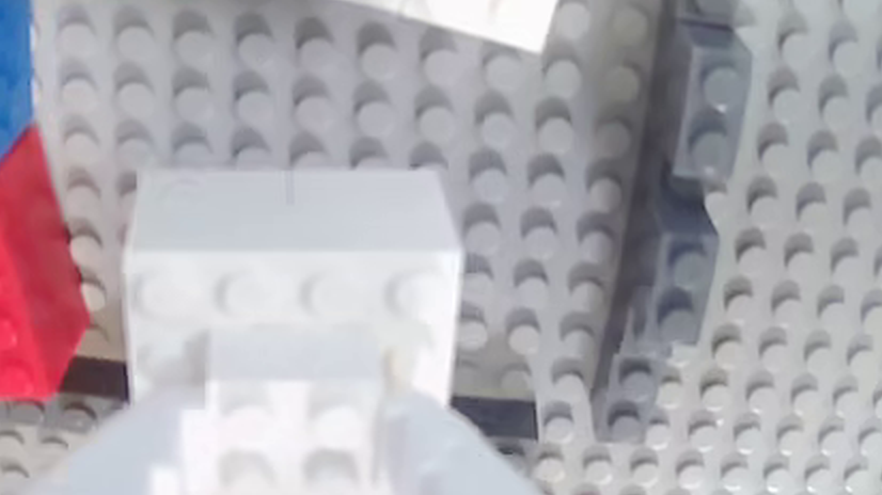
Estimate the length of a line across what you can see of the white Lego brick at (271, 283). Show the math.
Actual size: about 3.3 cm
Endpoints: (127, 283), (460, 283)
Size in pixels = 460 - 127 = 333 px
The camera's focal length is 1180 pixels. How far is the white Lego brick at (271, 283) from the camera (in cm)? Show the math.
Distance from the camera = focal length * actual size / size in pixels = 1180 * 3.3 / 333 = 11.7 cm
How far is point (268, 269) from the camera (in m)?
0.114
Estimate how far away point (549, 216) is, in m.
0.159
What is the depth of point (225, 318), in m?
0.117
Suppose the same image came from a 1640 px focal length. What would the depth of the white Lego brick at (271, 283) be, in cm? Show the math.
Distance from the camera = focal length * actual size / size in pixels = 1640 * 3.3 / 333 = 16.3 cm
